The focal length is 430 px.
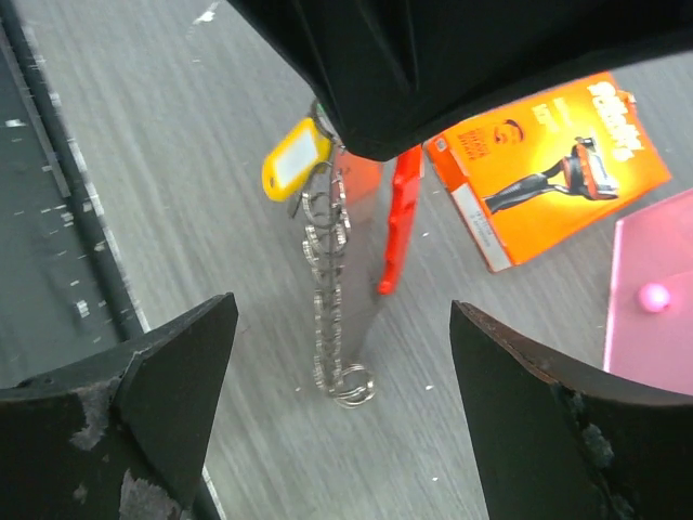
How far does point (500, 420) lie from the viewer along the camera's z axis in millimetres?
101

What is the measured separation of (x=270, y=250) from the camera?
24.0 centimetres

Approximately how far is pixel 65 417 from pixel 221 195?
191 mm

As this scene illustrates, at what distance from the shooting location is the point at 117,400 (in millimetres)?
76

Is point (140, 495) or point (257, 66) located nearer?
point (140, 495)

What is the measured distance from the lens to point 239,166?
9.77 inches

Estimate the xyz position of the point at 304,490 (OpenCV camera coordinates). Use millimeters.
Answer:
(-22, 117, 214)

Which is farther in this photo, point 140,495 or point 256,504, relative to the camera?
point 256,504

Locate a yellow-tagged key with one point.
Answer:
(293, 160)

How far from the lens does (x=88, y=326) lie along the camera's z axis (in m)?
0.205

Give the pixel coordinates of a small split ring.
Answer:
[353, 386]

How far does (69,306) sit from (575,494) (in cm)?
22.0

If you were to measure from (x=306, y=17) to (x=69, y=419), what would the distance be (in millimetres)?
77

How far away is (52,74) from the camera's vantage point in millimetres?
231

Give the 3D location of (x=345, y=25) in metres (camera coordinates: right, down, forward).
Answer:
(0.000, -0.041, 0.073)

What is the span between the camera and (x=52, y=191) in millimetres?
215

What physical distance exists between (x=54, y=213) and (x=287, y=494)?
0.184 meters

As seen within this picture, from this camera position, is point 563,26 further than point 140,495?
No

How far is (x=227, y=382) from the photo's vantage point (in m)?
0.216
